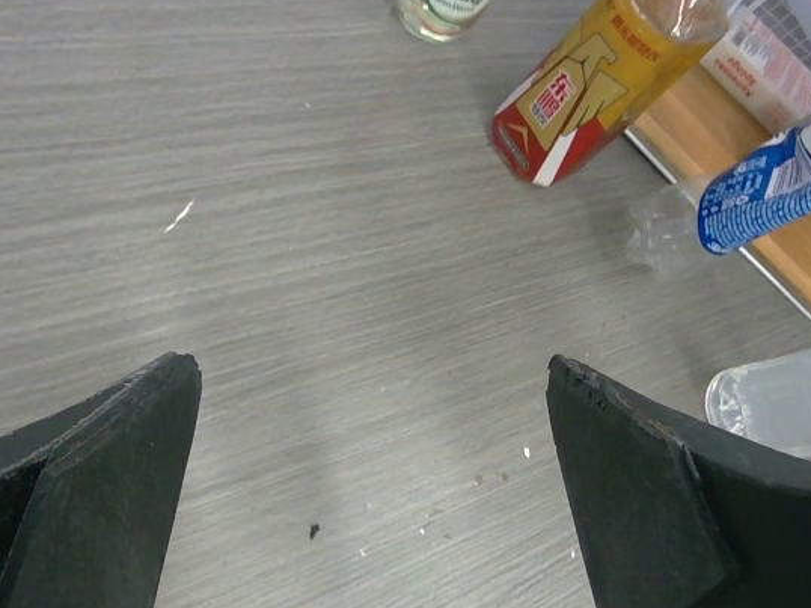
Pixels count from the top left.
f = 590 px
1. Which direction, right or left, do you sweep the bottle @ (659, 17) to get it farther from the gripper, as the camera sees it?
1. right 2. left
1. right
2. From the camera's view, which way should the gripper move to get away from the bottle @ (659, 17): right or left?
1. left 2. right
1. left
